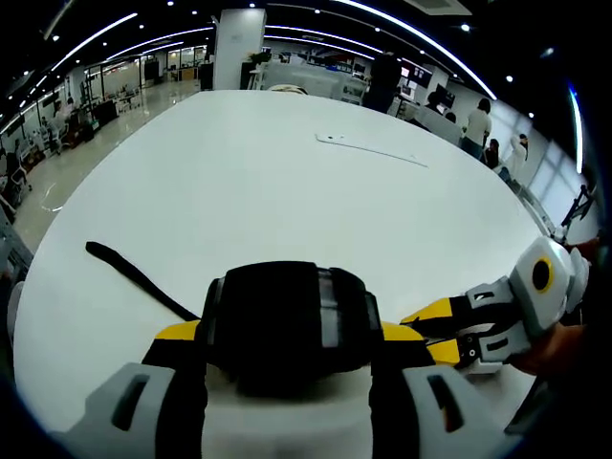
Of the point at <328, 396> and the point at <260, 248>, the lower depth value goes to the point at <328, 396>.
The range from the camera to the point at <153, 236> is 16.4 centimetres.
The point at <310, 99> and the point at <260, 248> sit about 76.1 centimetres from each other.
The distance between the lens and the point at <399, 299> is 16.3 centimetres.
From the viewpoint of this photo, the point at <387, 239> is 21.4 centimetres away.
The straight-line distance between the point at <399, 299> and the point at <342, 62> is 700.8 centimetres.
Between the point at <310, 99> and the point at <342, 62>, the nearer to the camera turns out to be the point at <310, 99>.
